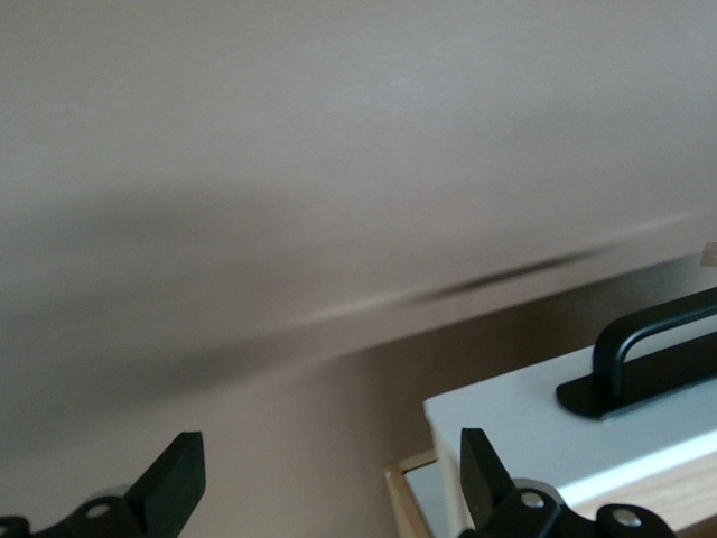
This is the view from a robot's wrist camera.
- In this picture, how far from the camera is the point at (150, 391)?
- 303 mm
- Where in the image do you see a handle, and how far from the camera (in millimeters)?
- (657, 358), 239 mm
